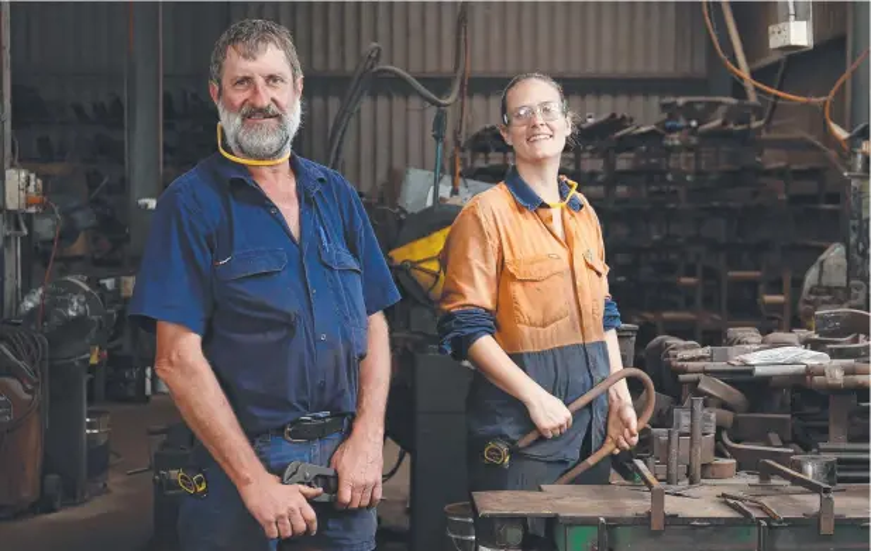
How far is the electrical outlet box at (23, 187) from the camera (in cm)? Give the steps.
Edge pixels: (23, 168), (23, 212)
Physical size ≈ 16.9 cm
Size in pixels = 212 - 168 = 44 px
Focal length ≈ 1140 px
Depth = focal length × physical size / size in pixels = 1140 × 16.9 / 44 = 437.9 cm
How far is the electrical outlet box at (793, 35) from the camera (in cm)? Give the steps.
Edge pixels: (768, 35), (812, 35)
Physical size ≈ 13.2 cm
Size in pixels = 812 - 768 = 44 px
Depth = focal length × physical size / size in pixels = 1140 × 13.2 / 44 = 342.0 cm
